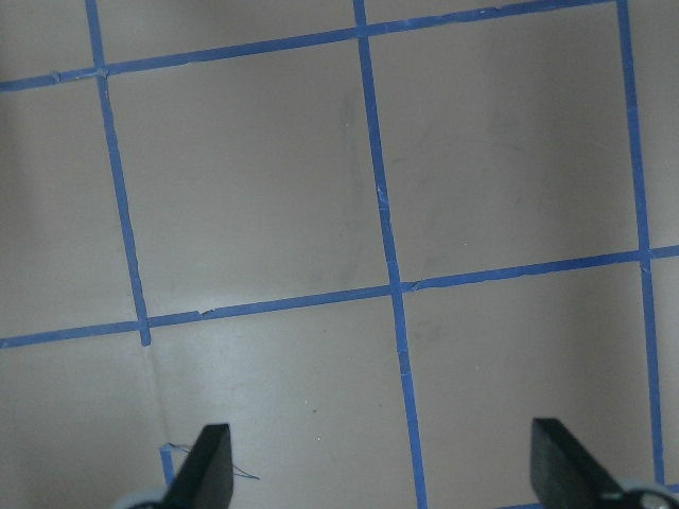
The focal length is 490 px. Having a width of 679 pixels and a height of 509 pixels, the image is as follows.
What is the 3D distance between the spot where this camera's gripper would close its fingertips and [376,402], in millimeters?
338

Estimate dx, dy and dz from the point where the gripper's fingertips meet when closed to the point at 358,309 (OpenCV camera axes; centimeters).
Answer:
(0.4, -0.7, 31.4)

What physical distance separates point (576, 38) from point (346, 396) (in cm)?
39.5

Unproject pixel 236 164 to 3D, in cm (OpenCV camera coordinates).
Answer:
(-9.7, -8.5, 45.8)

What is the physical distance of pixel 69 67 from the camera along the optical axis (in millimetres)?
446

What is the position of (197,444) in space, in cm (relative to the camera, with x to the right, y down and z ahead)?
(-3.8, 5.0, 13.1)

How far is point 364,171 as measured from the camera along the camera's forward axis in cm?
45.8

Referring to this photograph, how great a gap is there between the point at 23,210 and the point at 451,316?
1.372 ft

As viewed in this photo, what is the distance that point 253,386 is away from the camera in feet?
1.589

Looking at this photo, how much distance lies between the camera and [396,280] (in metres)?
0.471

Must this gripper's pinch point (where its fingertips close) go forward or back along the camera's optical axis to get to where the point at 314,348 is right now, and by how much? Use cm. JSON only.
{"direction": "forward", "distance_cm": 31.9}

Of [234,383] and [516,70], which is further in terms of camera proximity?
[234,383]

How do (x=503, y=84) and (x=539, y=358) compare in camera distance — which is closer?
(x=503, y=84)

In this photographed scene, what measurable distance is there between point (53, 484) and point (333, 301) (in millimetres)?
341

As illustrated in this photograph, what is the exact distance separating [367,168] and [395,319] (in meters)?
0.147

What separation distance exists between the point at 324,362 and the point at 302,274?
89mm

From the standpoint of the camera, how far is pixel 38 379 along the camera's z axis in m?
0.483

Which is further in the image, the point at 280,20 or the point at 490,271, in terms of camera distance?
the point at 490,271

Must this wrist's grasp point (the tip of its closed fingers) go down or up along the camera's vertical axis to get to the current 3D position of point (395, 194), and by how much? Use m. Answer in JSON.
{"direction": "up", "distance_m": 0.115}

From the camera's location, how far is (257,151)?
456mm

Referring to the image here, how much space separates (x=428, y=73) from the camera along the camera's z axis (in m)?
0.446

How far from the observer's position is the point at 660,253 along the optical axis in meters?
0.467

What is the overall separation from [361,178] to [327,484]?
30.7cm

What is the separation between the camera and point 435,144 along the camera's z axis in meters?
0.455

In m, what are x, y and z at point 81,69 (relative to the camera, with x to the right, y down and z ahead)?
(-0.236, -0.170, 0.446)
